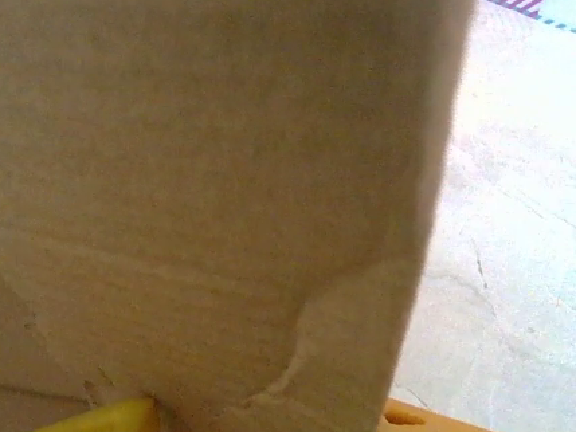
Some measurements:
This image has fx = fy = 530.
[request] The point at (512, 247) closer than 13 centimeters to the lens? (Y/N)
[reply] N
[request] Which has more distance from the camera: the point at (552, 180) or the point at (121, 321)?
[reply] The more distant is the point at (552, 180).
[request] I'd like the distance from the camera to the point at (502, 313).
[reply] Depth: 21.4 centimeters.
[request] how far away is the point at (552, 180) from the point at (203, 306)
[reply] I'd say 26.3 centimeters.
[request] What is the depth value of the point at (203, 306)?
[reply] I'd estimate 6.9 centimeters.
[request] If you stretched a string from the point at (512, 247) straight to the point at (157, 364), how long would it be?
[reply] Roughly 20.3 centimeters in a straight line.
[request] Compute the depth of the point at (169, 357) in camera coordinates.
[reply] The camera is 7.8 centimeters from the point at (169, 357).
